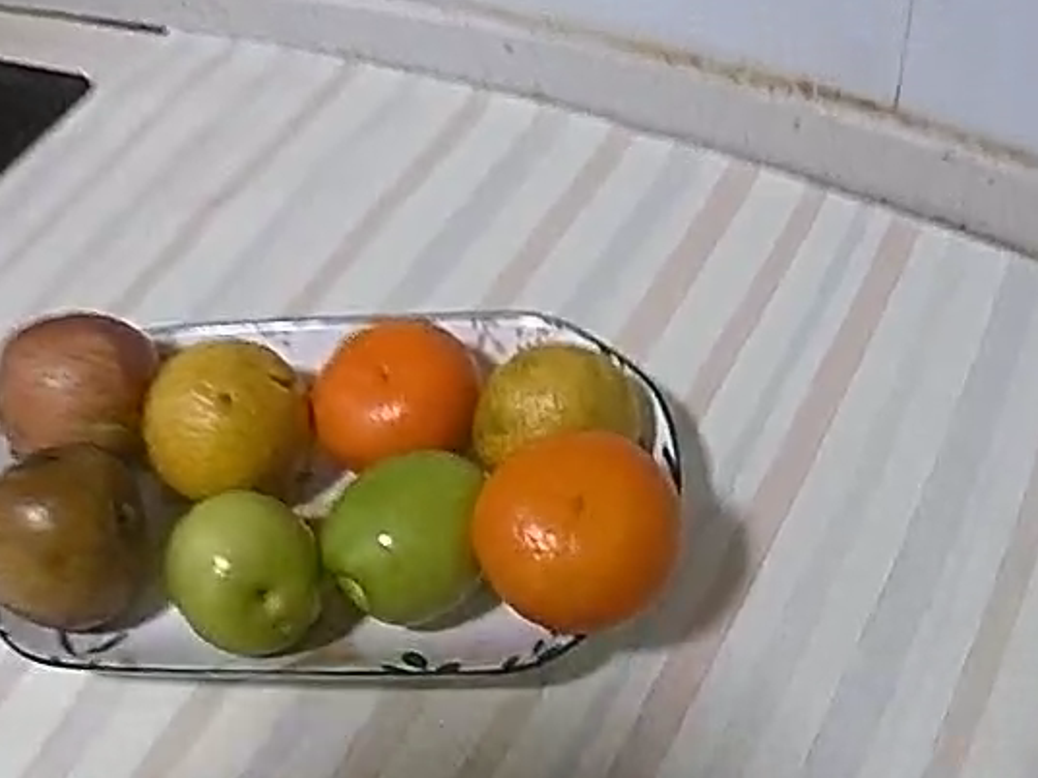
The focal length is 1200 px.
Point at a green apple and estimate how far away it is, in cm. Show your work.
Location: (397, 533)
Opposite edges: (397, 622), (404, 455)
Size in pixels = sqrt((404 - 397)^2 + (622 - 455)^2) = 167 px
True size: about 5.4 cm
Distance from the camera = focal length * true size / size in pixels = 1200 * 5.4 / 167 = 38.8 cm
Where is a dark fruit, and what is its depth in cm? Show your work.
Location: (64, 550)
Opposite edges: (43, 451), (72, 627)
Size in pixels = sqrt((72 - 43)^2 + (627 - 451)^2) = 178 px
True size: about 6.1 cm
Distance from the camera = focal length * true size / size in pixels = 1200 * 6.1 / 178 = 41.1 cm
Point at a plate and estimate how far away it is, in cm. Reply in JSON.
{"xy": [483, 637], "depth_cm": 40.1}
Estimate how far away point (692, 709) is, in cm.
39.8
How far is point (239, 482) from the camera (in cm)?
41.4
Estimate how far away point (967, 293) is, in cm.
48.4
